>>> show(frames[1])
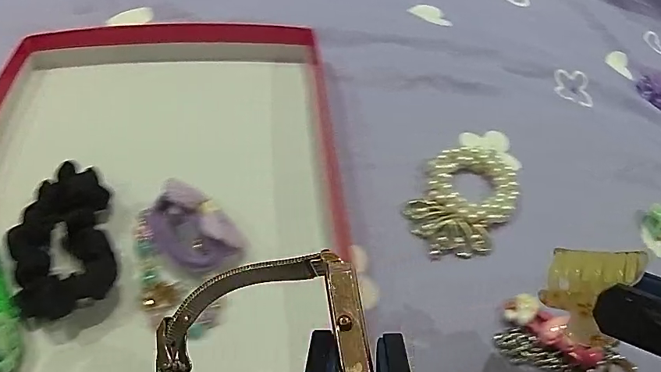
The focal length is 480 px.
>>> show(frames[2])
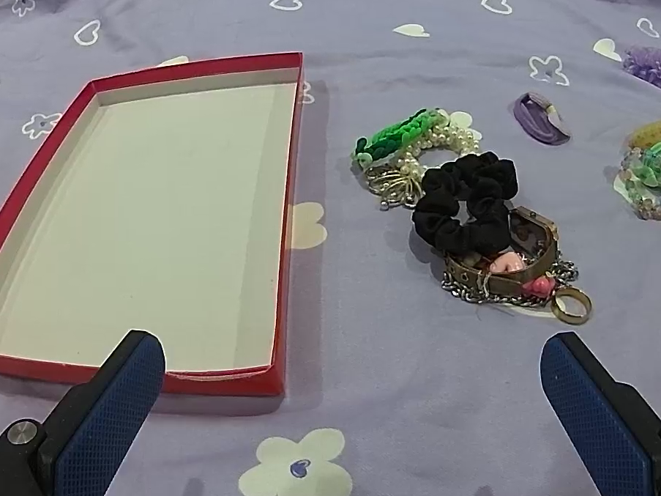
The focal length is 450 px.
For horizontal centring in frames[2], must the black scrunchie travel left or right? left
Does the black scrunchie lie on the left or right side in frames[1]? left
